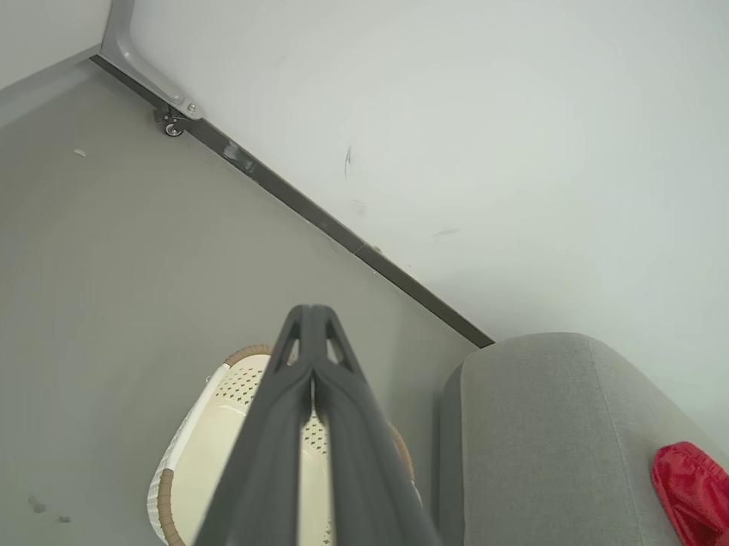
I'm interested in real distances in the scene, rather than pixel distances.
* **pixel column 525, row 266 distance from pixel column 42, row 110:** 1030 millimeters
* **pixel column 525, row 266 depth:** 912 millimeters
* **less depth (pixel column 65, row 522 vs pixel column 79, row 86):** pixel column 65, row 522
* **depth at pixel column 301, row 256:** 823 millimeters
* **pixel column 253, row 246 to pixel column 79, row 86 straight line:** 455 millimeters
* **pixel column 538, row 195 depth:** 795 millimeters
